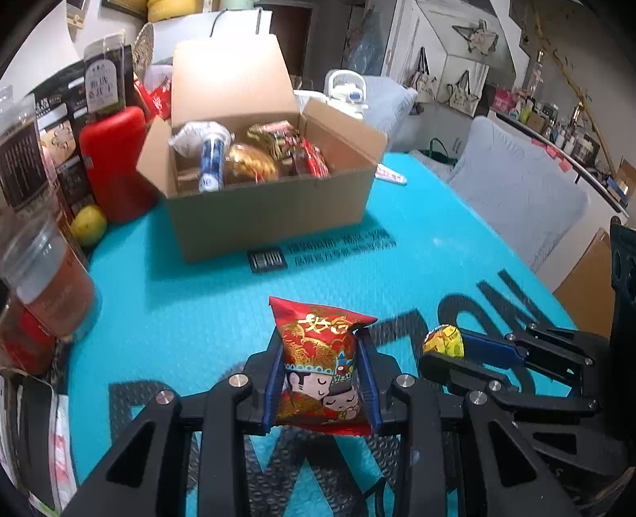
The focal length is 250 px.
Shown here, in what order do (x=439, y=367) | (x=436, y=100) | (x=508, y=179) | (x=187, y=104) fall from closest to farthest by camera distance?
1. (x=439, y=367)
2. (x=187, y=104)
3. (x=508, y=179)
4. (x=436, y=100)

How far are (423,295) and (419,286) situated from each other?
13 millimetres

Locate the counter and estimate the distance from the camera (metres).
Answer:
(191, 319), 0.198 metres

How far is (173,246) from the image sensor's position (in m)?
0.258

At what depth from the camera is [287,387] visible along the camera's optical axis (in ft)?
0.306

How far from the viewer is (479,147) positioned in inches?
23.05

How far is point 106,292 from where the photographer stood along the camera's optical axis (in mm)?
196

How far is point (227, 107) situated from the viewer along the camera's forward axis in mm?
347

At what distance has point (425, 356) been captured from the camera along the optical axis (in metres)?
0.123

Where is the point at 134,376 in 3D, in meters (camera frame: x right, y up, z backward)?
(-0.155, -0.097, -0.148)

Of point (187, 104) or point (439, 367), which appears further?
point (187, 104)

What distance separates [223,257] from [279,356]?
19.0 cm

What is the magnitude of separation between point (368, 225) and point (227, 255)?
0.614 ft

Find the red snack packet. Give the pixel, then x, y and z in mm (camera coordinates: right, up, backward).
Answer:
[320,359], at (1, -40, -92)

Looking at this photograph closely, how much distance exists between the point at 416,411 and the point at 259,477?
0.137 metres

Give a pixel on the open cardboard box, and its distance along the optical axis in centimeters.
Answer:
[268,214], 24.4 centimeters

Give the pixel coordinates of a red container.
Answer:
(114, 161)

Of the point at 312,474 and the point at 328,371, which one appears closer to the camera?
the point at 328,371

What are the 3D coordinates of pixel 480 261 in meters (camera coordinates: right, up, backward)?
(0.240, -0.003, -0.312)

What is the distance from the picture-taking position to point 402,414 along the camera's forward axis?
6.3cm

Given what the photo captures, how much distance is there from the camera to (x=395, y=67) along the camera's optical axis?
4.854 feet
